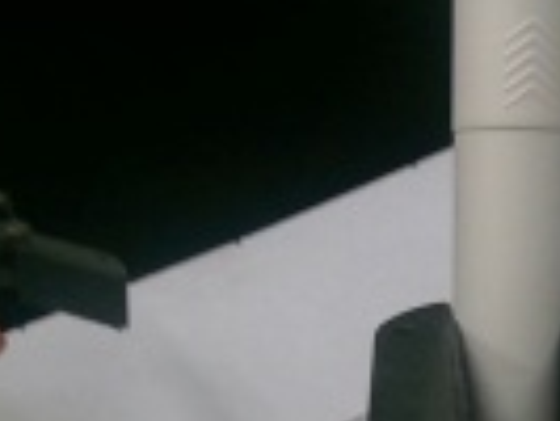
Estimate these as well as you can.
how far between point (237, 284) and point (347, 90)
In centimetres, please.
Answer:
As the crow flies, point (237, 284) to point (347, 90) is 46.9 cm.
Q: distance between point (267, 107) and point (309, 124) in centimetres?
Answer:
The distance from point (267, 107) to point (309, 124) is 4.9 cm.
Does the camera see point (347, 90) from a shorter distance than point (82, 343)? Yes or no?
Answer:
no
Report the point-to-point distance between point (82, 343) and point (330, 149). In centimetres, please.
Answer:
A straight line from point (82, 343) to point (330, 149) would be 50.1 cm long.
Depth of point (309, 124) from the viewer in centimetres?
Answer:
The distance from the camera to point (309, 124) comes out to 92.6 cm.
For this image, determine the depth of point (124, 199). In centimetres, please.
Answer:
From the look of it, point (124, 199) is 85.6 cm from the camera.
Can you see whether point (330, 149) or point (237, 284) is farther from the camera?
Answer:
As for point (330, 149) and point (237, 284), the farther away is point (330, 149).
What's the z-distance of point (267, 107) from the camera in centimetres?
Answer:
The distance from the camera to point (267, 107) comes out to 90.1 cm.
